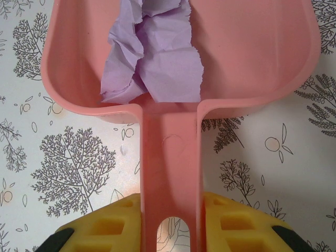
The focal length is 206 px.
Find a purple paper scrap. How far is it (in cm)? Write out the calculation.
Location: (152, 58)
Edge pixels: (110, 51), (197, 51)
Apparent size = 197 - 110 = 87 px
Actual size ≈ 4.5 cm
Depth = focal length · actual size / apparent size = 206 · 4.5 / 87 = 10.7 cm
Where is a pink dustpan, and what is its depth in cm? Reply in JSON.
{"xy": [252, 52], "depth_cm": 12.3}
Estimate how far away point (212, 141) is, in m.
0.124
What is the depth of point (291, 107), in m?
0.119
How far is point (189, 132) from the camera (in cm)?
9.1
